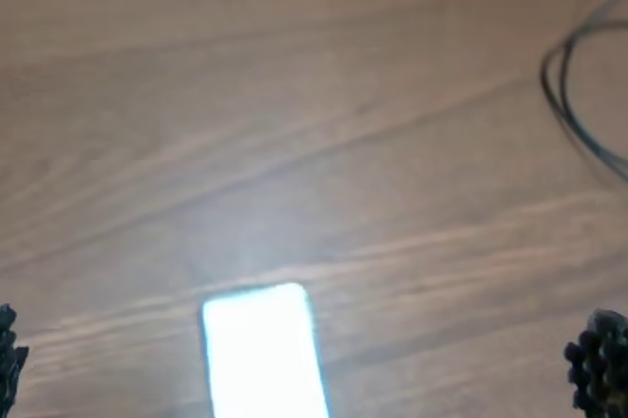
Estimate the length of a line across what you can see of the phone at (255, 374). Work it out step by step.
Real size ~ 7.6 cm
Opposite edges: (209, 382), (319, 364)
Size in pixels = sqrt((319 - 209)**2 + (382 - 364)**2) = 111 px
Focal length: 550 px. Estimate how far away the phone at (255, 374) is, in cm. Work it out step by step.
Depth = focal length * real size / size in pixels = 550 * 7.6 / 111 = 37.7 cm
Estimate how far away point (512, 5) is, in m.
0.556
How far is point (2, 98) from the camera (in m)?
0.428
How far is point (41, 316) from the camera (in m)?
0.368
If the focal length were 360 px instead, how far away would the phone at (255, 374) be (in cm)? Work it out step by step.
Depth = focal length * real size / size in pixels = 360 * 7.6 / 111 = 24.6 cm
